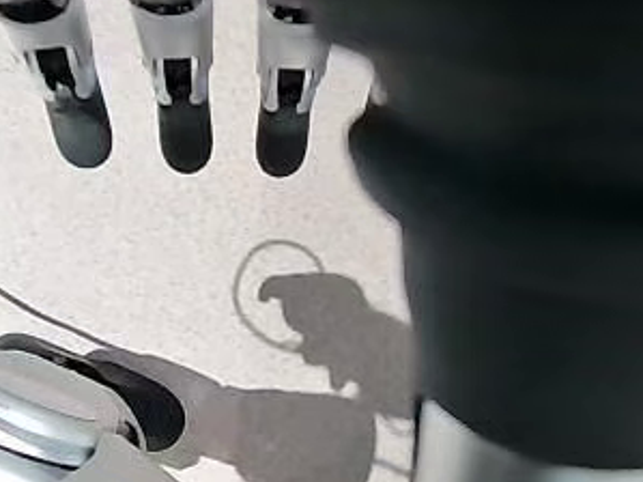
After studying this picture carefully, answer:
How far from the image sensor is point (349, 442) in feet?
2.362

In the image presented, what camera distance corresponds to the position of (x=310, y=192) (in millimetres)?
750

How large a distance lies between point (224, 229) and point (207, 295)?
0.074 meters

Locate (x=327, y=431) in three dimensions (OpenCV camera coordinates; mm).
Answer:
(8, 209, 713)

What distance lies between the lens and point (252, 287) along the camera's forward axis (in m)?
0.705

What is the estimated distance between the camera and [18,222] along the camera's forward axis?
602mm

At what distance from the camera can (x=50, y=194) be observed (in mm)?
621

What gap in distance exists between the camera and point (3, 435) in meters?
0.256

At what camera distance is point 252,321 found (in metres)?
0.699

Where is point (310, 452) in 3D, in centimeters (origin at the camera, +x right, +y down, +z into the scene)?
(-1.0, 23.1, 70.2)

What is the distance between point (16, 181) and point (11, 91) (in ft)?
0.273

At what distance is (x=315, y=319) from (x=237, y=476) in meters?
0.192

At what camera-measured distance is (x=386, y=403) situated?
2.440ft

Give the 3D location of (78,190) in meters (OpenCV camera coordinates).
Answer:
(-0.239, -0.051, 0.635)

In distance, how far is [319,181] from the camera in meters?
0.756
